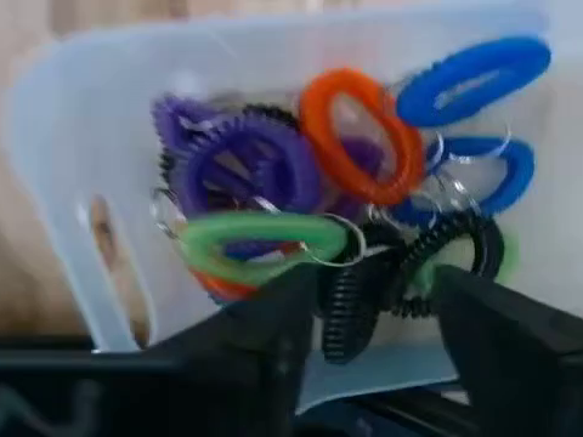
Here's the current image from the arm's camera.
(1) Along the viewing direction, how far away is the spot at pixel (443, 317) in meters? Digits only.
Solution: 0.094
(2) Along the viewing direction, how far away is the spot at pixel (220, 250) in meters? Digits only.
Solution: 0.136
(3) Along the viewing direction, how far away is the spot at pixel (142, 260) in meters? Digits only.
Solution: 0.191
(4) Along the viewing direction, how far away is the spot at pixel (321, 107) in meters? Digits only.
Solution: 0.139
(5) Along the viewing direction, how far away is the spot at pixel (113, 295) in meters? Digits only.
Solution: 0.192
